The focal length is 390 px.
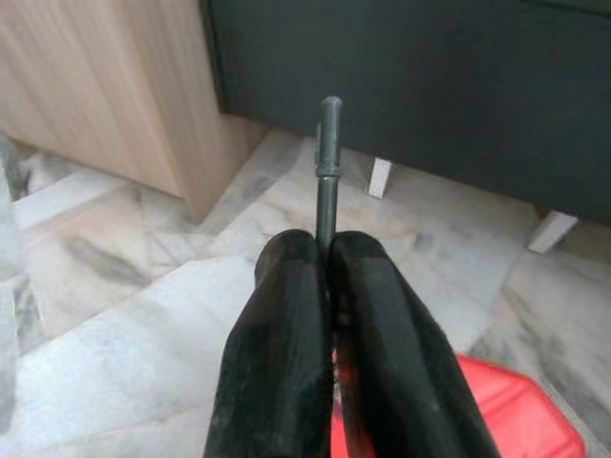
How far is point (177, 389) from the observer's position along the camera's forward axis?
27.95 inches

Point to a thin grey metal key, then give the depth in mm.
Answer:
[329,157], 96 mm

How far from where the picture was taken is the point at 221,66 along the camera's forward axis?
73.9cm

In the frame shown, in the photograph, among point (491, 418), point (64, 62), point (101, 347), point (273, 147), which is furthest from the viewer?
point (273, 147)

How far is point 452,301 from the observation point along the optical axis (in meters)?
0.81

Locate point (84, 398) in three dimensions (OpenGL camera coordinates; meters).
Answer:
(-0.402, -0.318, -0.700)

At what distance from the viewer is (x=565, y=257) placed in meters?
0.88

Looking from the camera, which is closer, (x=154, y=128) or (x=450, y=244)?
(x=154, y=128)

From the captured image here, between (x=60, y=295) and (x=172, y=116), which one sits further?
(x=60, y=295)

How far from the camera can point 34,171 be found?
101.2 cm

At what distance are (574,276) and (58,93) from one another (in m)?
1.15

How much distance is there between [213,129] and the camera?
0.83 metres

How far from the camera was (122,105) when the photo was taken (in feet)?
2.24

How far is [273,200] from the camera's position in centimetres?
96.9

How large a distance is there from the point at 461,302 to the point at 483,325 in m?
0.06

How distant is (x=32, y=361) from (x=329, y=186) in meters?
0.88

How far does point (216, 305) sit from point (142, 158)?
0.34 m

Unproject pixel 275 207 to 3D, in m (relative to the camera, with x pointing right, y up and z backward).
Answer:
(-0.072, 0.043, -0.956)
